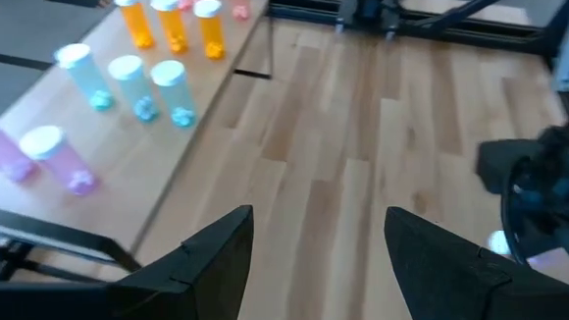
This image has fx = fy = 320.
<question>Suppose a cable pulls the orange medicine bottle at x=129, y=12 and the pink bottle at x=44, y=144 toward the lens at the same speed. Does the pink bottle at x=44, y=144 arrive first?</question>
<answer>Yes</answer>
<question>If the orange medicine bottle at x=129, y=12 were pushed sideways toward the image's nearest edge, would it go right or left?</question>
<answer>Left</answer>
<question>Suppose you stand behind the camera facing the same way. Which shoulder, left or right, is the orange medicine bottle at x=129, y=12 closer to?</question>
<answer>Left</answer>
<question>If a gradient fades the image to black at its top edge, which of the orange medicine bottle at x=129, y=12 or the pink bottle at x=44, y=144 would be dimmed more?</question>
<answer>The orange medicine bottle</answer>
